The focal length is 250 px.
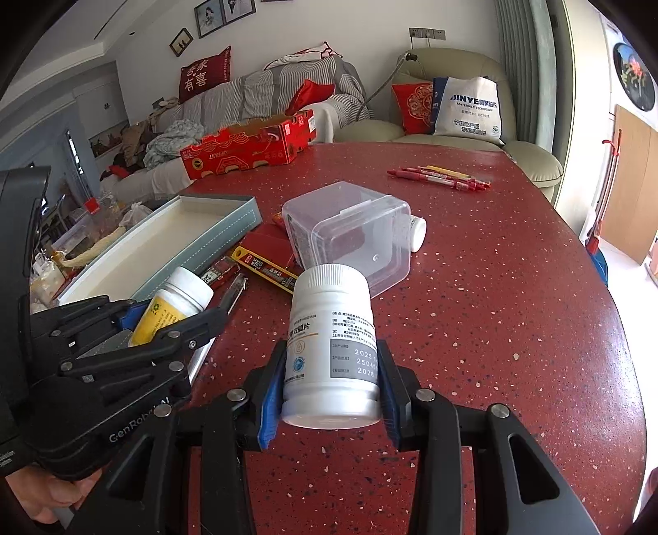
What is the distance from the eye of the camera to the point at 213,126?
1638 mm

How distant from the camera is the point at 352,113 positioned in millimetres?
1176

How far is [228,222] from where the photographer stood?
10.22 inches

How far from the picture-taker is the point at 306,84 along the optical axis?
3.149 feet

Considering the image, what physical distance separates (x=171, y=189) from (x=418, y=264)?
6.126 ft

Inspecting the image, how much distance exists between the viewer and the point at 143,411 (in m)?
0.066

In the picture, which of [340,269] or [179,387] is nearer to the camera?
[179,387]

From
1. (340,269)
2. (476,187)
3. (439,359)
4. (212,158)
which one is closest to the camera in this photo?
(340,269)

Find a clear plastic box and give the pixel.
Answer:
(350, 235)

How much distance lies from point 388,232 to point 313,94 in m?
1.283

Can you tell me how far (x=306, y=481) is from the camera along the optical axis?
105 mm

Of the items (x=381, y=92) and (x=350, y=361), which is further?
(x=381, y=92)

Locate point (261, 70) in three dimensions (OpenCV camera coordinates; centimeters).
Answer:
(-52.7, -159.2, 136.3)

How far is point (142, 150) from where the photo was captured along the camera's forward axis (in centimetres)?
174.0

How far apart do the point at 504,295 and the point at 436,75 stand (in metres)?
1.559

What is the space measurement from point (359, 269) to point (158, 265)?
262mm

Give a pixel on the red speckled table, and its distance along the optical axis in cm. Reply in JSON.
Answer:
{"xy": [494, 309], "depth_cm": 16.9}

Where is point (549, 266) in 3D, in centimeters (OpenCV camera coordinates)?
(22.5, -1.6, 19.0)

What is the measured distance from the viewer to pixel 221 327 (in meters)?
0.151
